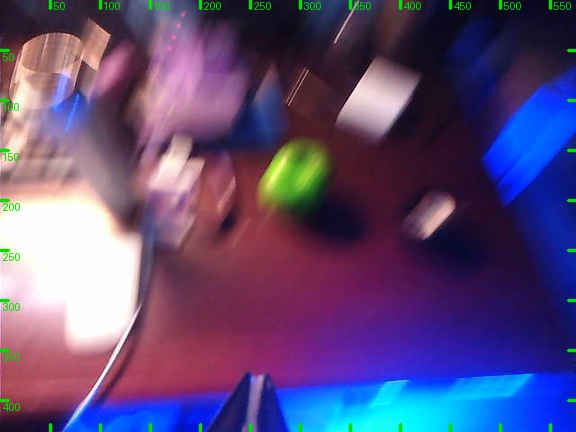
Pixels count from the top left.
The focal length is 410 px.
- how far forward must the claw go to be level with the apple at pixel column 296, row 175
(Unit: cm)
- Something like 37.5 cm.
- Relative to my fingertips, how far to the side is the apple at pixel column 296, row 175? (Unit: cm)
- 0.7 cm right to line up with the apple at pixel column 296, row 175.
